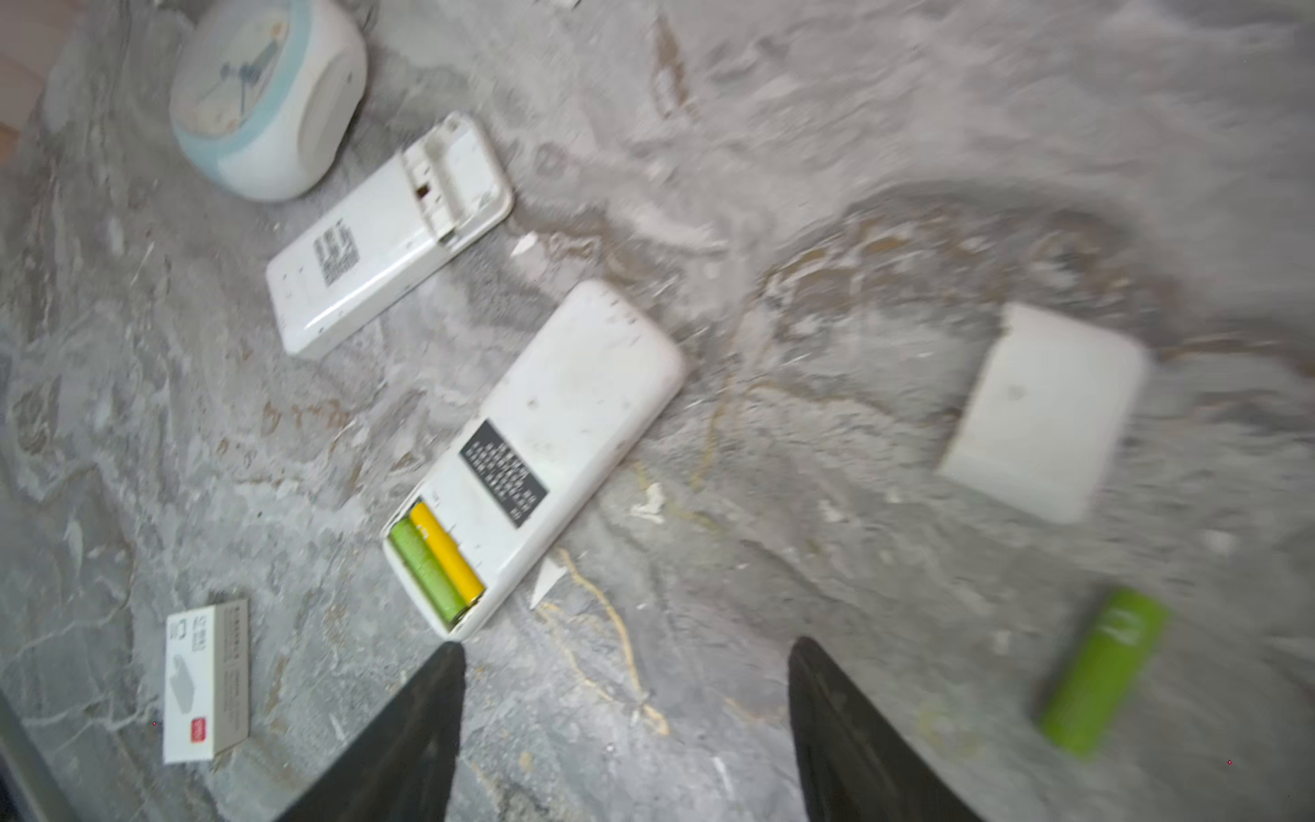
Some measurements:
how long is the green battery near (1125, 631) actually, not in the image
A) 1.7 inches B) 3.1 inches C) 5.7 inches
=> A
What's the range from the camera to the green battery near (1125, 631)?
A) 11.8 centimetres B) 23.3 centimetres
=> A
